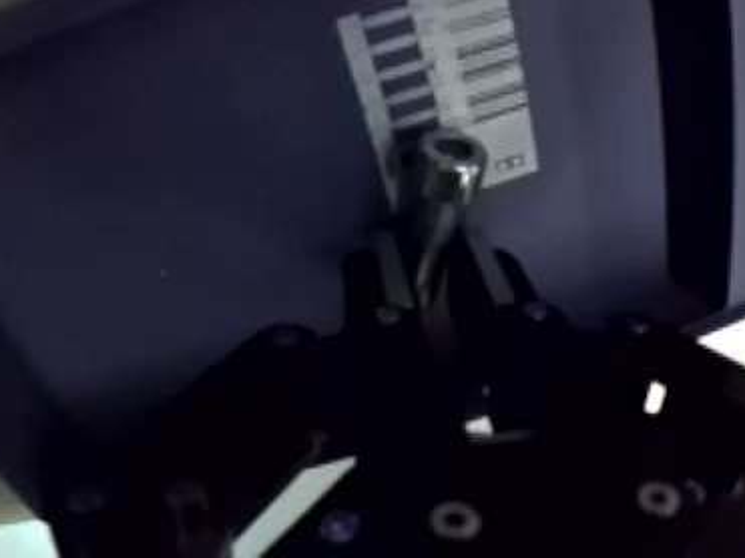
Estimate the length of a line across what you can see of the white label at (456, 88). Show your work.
Real span ≈ 3.6 cm
Edges: (364, 113), (523, 70)
Span in pixels = √((523 - 364)² + (113 - 70)²) = 165 px
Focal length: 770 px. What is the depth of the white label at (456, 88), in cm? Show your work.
Depth = focal length × real span / span in pixels = 770 × 3.6 / 165 = 16.8 cm
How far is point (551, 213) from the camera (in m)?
0.181
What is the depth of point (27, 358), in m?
0.192
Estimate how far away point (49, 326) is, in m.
0.187
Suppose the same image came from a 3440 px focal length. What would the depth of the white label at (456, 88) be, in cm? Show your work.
Depth = focal length × real span / span in pixels = 3440 × 3.6 / 165 = 75.1 cm
